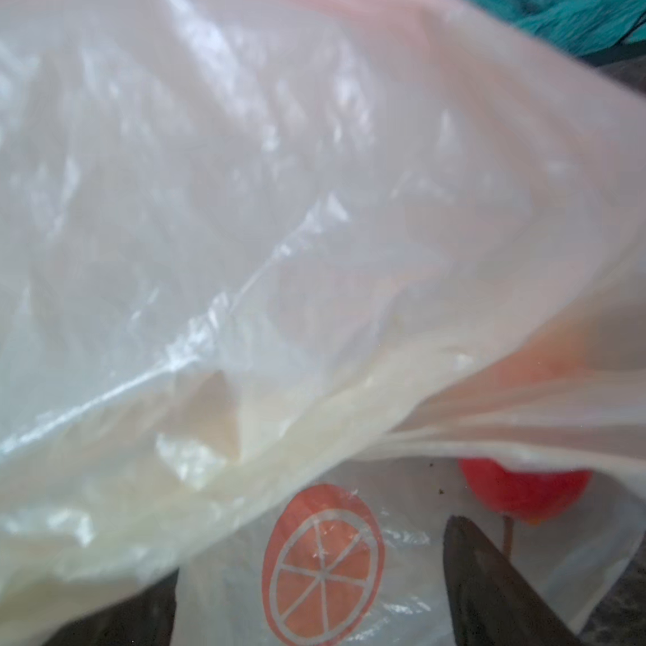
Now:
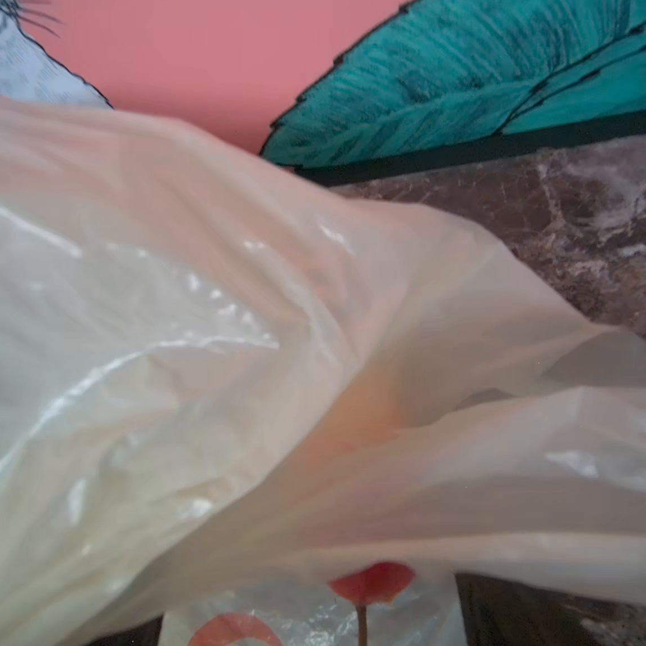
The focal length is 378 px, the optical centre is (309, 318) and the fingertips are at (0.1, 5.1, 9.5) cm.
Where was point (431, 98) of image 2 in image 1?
[545, 9]
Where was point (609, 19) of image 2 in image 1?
out of view
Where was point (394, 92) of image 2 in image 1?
[506, 5]
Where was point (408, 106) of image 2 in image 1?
[520, 19]
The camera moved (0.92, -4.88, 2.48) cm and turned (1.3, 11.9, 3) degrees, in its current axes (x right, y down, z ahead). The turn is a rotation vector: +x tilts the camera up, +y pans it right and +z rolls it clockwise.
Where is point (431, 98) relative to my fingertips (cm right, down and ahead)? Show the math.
Same point in image 1: (545, 9)
Lens distortion: small, but non-square pixels can throw off triangulation
Depth ≈ 21.6 cm
Right of the camera ≈ 7.0 cm
Down from the camera ≈ -11.7 cm
From the fingertips = (right, down, depth) - fingertips = (7.0, -11.7, 21.6) - (0.1, 5.1, 9.5) = (6.9, -16.8, 12.1) cm
Between the fingers? no
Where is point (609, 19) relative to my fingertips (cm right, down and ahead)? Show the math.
Same point in image 1: out of view, so can't triangulate
Depth ≈ 17.8 cm
Right of the camera ≈ 14.2 cm
Down from the camera ≈ -13.2 cm
From the fingertips = (right, down, depth) - fingertips = (14.2, -13.2, 17.8) - (0.1, 5.1, 9.5) = (14.1, -18.3, 8.3) cm
Between the fingers? no
